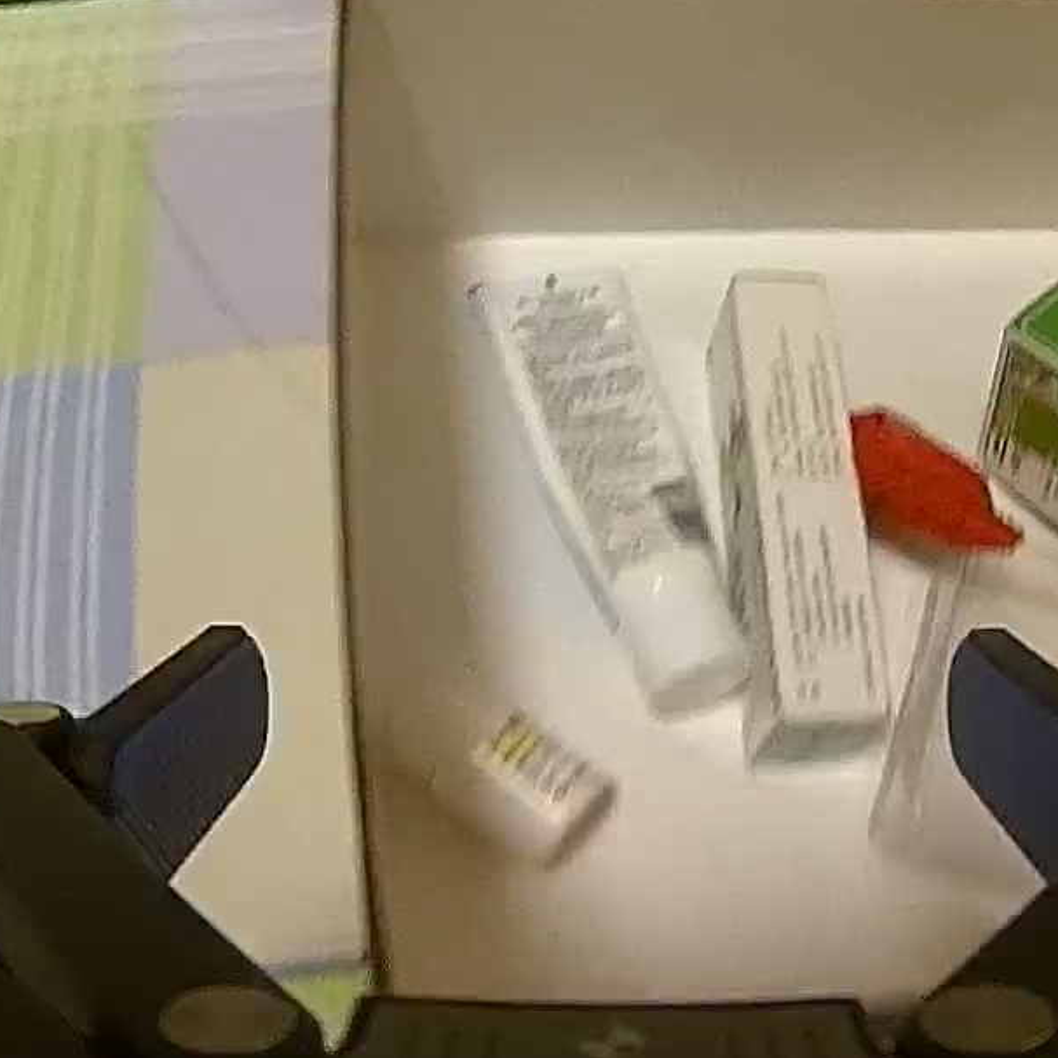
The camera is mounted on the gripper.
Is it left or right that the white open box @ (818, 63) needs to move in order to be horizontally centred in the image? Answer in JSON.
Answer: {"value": "left"}
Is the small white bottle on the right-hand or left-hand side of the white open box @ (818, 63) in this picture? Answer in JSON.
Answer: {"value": "left"}
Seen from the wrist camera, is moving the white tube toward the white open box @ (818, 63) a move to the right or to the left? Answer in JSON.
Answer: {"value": "right"}
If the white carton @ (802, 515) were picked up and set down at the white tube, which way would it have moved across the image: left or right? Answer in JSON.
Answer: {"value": "left"}
